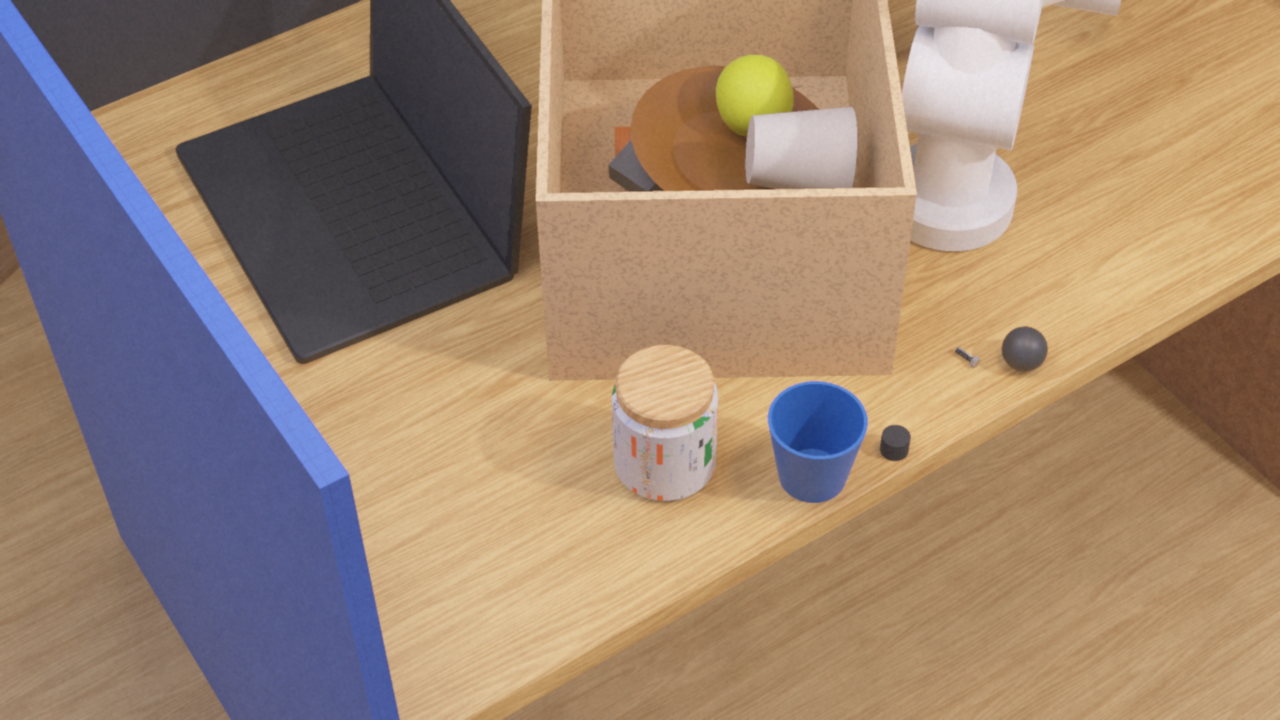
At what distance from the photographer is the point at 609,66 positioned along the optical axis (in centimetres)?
192.3

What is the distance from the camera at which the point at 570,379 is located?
5.519ft

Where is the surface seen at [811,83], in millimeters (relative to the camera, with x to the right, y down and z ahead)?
(172, -277, 1930)

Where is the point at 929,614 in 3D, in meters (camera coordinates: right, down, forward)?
(0.346, 0.304, 2.300)

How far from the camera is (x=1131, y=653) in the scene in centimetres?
226.2

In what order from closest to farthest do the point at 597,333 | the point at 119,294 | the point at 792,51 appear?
the point at 119,294, the point at 597,333, the point at 792,51

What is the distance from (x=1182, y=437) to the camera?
2.47 meters

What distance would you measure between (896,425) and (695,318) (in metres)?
0.19

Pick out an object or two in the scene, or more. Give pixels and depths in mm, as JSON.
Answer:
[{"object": "laptop", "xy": [376, 185], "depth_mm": 1826}, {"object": "jar", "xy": [664, 422], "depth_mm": 1517}]

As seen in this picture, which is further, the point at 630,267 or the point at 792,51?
the point at 792,51

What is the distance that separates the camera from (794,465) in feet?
5.08

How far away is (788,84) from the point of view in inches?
68.69

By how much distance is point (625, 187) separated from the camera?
1783mm

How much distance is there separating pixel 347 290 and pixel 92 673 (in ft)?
2.54

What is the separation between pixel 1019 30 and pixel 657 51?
41.7cm

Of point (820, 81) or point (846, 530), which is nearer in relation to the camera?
point (820, 81)

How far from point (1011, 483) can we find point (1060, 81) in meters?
0.66

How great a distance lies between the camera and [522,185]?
1679mm
